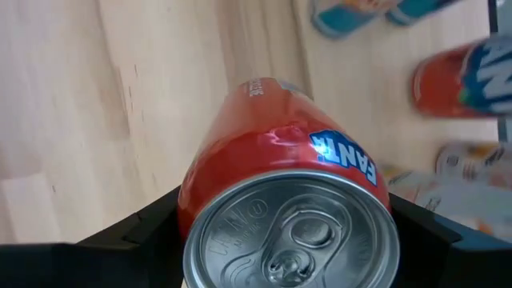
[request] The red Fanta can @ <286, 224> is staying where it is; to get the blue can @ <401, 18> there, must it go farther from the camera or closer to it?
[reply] Closer
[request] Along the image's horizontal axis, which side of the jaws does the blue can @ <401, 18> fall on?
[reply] Right
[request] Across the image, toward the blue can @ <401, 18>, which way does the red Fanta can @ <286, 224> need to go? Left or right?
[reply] Right
